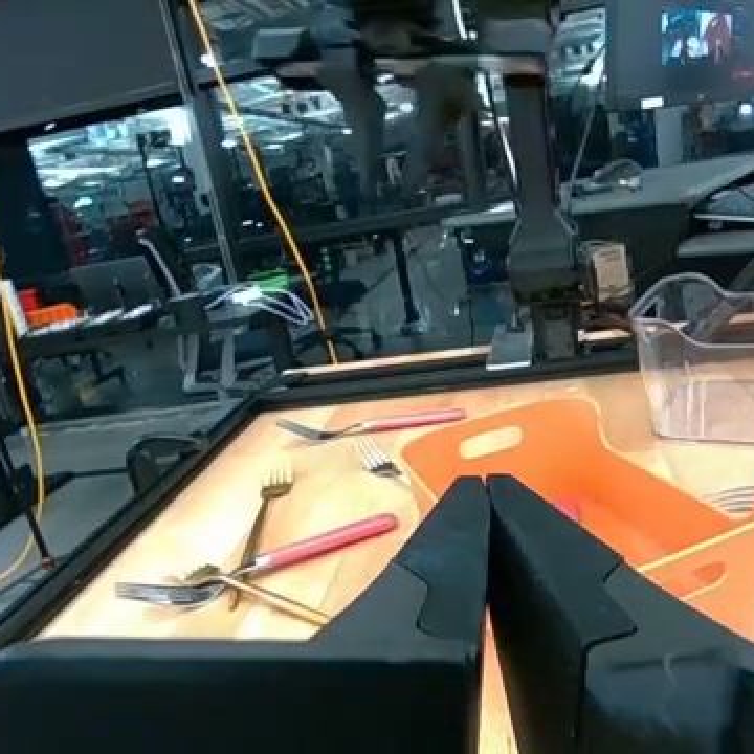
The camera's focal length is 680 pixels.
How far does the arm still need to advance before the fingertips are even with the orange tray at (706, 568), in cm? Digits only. 14
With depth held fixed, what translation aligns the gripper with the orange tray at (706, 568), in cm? right: 11 / down: 11
